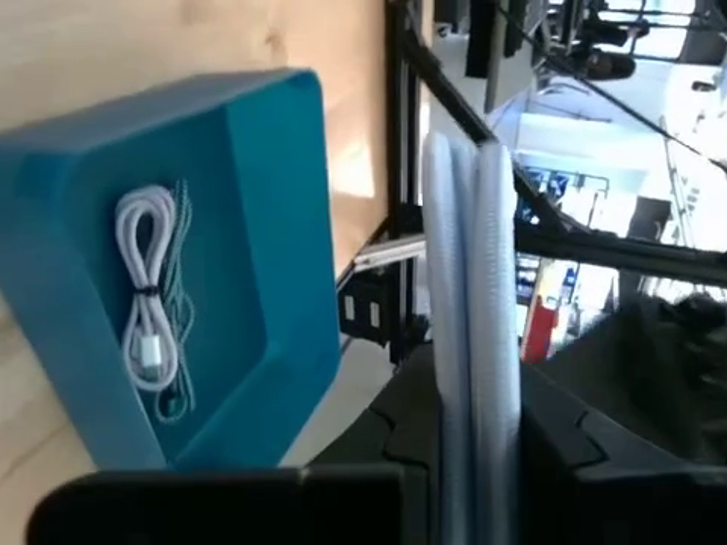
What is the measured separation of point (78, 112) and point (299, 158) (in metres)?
0.13

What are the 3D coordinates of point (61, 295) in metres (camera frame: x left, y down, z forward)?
(0.119, 0.009, 0.207)

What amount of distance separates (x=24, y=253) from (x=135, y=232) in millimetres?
80

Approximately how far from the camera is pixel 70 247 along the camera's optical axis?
0.613ft

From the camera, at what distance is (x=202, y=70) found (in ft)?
1.03

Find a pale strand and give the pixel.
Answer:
(470, 305)

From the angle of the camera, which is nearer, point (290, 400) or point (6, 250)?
point (6, 250)

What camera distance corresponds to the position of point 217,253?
358mm

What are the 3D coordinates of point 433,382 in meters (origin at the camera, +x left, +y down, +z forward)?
(-0.012, 0.019, 0.084)

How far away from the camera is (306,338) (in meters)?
0.41

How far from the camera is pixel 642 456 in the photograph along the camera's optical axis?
2.24 inches

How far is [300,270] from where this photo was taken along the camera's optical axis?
38.2cm

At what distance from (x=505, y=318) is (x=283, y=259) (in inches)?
12.64

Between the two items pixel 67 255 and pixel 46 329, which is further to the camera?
pixel 46 329

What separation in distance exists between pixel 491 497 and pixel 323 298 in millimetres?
316

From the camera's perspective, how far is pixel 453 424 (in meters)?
0.07

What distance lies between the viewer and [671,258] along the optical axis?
0.55 meters

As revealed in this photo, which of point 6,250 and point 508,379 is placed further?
point 6,250
